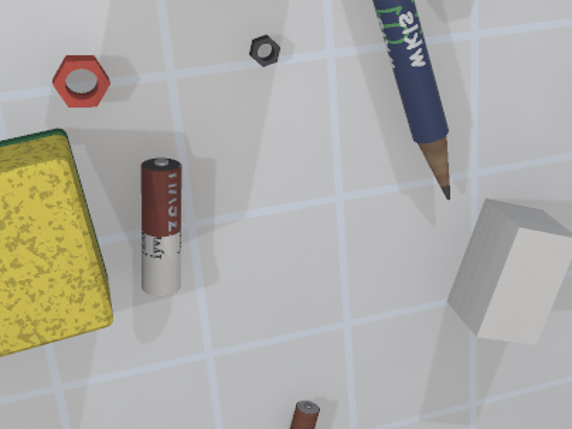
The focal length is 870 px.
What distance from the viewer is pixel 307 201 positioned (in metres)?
0.35

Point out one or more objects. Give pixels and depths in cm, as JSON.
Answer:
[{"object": "marker", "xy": [402, 33], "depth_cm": 31.1}, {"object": "nut", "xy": [271, 55], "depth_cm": 31.5}, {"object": "battery", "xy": [160, 227], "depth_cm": 31.9}]

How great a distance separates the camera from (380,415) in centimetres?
39.8

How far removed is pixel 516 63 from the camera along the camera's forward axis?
1.127 ft

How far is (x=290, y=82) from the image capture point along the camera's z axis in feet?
1.06

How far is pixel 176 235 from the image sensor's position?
0.32 meters

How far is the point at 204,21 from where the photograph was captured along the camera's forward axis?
30.7 centimetres

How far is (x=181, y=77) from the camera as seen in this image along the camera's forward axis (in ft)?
1.03
